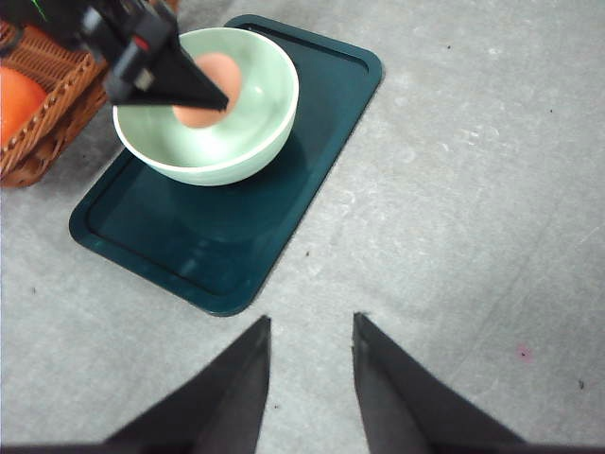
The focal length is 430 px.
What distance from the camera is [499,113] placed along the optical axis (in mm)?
361

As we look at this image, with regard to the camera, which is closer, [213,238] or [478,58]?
[213,238]

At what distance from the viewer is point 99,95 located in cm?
37.2

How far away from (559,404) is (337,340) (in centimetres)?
14.2

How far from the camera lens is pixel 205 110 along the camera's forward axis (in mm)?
295

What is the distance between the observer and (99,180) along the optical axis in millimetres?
351

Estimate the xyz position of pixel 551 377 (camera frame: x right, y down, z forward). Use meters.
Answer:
(0.153, 0.097, 0.273)

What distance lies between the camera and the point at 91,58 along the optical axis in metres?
0.33

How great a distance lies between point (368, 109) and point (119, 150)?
0.714ft

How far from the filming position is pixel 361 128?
364mm

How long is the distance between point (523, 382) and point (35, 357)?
326 millimetres

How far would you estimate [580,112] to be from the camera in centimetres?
35.7

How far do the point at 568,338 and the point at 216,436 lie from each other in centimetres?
28.2

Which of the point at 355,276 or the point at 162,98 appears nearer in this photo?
the point at 162,98

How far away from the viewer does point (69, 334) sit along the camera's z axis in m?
0.30

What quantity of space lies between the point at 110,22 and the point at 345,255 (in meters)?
0.20

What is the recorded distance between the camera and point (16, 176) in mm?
327

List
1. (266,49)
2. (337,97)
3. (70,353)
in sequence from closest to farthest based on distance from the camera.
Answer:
(70,353), (266,49), (337,97)

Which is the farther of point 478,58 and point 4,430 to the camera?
point 478,58

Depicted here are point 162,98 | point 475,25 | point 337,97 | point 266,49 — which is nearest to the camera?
point 162,98

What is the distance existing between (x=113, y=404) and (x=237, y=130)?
8.65 inches

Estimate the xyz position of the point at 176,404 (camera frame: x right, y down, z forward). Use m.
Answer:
(-0.024, 0.032, 0.078)

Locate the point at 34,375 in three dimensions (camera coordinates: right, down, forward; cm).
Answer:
(-18.8, 10.2, 29.2)
